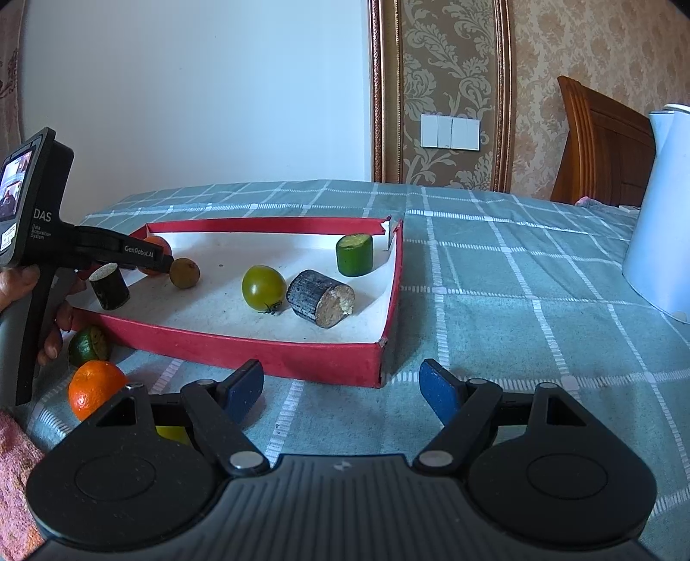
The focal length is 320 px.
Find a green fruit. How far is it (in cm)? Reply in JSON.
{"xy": [89, 345], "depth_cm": 17.9}
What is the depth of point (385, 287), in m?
0.272
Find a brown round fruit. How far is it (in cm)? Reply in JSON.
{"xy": [184, 273], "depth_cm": 27.1}
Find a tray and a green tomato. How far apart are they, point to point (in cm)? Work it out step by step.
Tray: at (276, 356), depth ≈ 17.6 cm
Green tomato: at (263, 287), depth ≈ 23.7 cm
Offset across the image ≈ 4.5 cm
Depth offset = 23.7 − 17.6 = 6.1 cm
Distance = √(offset across the image² + depth offset²) = √(4.5² + 6.1²) = 7.6 cm
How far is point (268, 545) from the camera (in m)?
0.035
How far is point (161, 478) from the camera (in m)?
0.045
